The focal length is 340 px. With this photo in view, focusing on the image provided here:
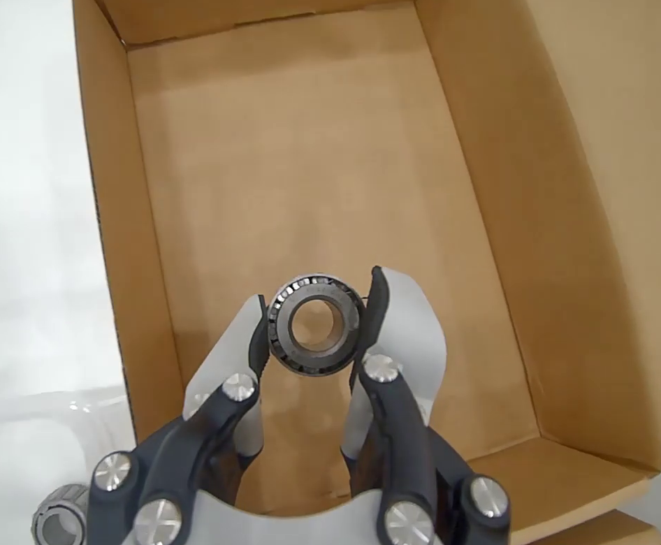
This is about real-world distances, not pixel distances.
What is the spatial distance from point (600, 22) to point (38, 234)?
323mm

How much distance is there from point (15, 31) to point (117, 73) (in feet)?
0.373

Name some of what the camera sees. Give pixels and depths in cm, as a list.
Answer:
- steel roller bearing [316,325]: 19.0 cm

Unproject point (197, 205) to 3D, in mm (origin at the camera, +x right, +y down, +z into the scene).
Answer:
(-80, -40, 196)

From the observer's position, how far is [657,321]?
0.143 m

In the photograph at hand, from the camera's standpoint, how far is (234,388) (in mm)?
82

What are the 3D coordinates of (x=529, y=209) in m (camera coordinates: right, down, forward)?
(0.104, -0.033, 0.183)

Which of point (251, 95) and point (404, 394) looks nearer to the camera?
point (404, 394)

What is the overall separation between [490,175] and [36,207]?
275mm

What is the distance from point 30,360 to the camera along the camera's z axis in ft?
0.566

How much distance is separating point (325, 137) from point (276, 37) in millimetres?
78

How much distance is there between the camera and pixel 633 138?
0.154 meters

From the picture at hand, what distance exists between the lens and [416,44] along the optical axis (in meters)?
0.232

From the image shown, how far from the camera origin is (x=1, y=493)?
0.157 m

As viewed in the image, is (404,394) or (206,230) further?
(206,230)

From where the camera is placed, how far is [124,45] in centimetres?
20.5

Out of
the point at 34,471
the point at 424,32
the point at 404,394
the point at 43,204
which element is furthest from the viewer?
the point at 424,32

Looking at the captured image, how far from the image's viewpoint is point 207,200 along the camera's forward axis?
7.76 inches
